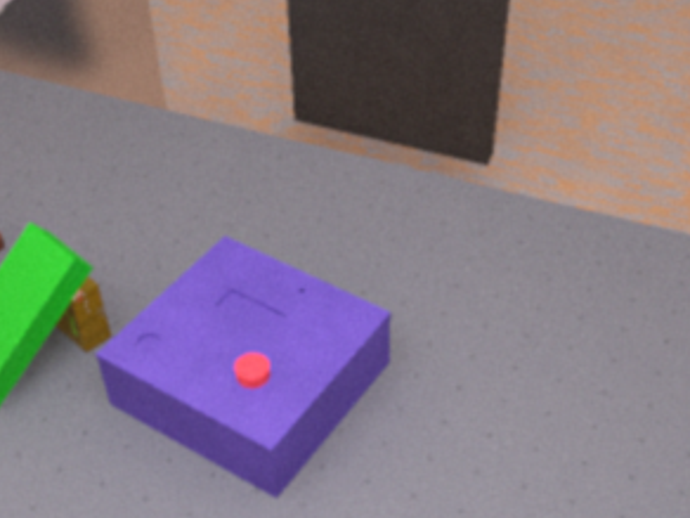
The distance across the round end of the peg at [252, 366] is 3.1 cm.
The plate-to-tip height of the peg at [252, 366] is 1.3 cm.
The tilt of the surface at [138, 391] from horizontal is 89 degrees.
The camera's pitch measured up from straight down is 47 degrees.
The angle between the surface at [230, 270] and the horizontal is 0 degrees.
